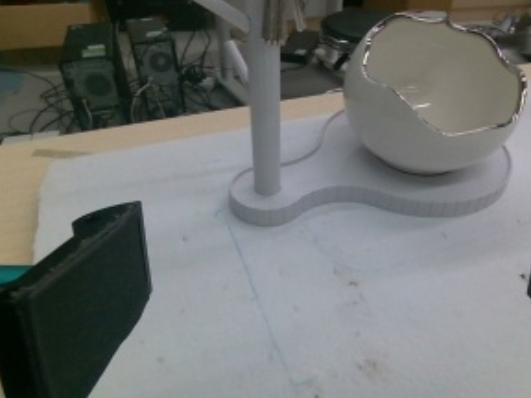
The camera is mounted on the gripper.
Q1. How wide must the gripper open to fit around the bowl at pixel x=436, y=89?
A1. About 13 centimetres.

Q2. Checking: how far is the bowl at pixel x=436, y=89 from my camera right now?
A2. About 36 centimetres.

